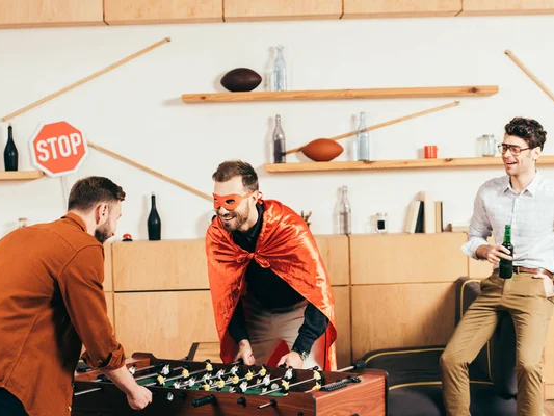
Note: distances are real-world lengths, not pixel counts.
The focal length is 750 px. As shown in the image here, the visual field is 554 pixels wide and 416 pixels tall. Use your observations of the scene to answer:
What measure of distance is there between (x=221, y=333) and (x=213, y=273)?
27 centimetres

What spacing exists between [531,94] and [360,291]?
70.0 inches

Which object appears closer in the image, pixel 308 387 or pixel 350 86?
pixel 308 387

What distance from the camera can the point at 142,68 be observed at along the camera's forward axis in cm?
502

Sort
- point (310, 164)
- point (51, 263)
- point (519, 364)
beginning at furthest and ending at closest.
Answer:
point (310, 164) → point (519, 364) → point (51, 263)

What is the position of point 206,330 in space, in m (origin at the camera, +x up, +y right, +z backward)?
(-0.77, -0.45, -4.74)

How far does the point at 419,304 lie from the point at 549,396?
0.97m

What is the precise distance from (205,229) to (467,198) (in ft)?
5.84

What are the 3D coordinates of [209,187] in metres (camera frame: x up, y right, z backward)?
(0.14, -0.45, -5.04)

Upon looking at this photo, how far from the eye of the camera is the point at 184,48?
501cm

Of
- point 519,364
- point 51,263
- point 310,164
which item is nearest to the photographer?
point 51,263

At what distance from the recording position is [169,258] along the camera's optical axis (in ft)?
15.5

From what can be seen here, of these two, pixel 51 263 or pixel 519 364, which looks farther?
pixel 519 364

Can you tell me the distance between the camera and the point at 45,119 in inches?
198

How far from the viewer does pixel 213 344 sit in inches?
180

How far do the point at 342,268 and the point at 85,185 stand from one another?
98.7 inches

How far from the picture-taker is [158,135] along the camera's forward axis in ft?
16.5

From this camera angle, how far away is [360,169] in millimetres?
4981

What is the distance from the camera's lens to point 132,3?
15.9 ft

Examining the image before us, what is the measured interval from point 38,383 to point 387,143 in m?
3.26

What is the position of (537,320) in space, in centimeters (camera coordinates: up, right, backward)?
(-52, 121, -350)

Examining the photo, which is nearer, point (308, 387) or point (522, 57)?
point (308, 387)

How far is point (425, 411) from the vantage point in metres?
3.65
